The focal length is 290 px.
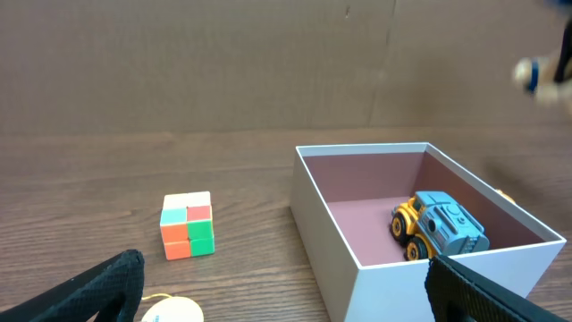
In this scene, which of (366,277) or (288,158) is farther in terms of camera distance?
(288,158)

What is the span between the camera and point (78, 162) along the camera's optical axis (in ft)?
1.512

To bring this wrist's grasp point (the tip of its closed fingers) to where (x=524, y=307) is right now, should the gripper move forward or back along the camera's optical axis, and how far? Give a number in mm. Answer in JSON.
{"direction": "back", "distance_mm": 34}

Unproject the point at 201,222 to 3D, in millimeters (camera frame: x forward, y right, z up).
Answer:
(288, -85, -60)

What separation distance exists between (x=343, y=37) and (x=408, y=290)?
1.597ft

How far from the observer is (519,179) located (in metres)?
0.516

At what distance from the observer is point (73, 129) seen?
1.770 ft

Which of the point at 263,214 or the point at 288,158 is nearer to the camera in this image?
the point at 263,214

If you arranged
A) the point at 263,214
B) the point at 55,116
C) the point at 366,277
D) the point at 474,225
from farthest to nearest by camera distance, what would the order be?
the point at 55,116, the point at 263,214, the point at 474,225, the point at 366,277

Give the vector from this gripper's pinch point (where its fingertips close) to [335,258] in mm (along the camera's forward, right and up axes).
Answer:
(148, 41, -47)

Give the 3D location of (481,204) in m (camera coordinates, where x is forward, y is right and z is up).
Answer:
(0.319, 0.215, -0.047)

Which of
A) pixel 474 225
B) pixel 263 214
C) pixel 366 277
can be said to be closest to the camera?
pixel 366 277

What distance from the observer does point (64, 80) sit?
497 mm

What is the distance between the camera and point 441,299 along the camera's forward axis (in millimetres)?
86

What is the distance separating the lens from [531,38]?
0.665 meters

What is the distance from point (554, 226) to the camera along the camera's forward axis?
40.4 cm

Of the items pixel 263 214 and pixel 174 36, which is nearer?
pixel 263 214

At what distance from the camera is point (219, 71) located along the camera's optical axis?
549mm

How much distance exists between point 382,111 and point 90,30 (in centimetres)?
58.7

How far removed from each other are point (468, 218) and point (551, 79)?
0.265 meters

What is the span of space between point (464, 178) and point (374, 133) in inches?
12.75

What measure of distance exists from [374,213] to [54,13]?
57.2 centimetres

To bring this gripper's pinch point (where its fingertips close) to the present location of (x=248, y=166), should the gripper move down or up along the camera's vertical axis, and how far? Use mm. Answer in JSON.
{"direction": "up", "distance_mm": 26}

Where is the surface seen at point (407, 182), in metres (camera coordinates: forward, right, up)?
(0.427, 0.176, -0.029)

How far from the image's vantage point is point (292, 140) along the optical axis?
58.9 centimetres

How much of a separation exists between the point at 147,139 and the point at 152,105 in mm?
66

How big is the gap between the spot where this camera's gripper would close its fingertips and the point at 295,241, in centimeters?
25.6
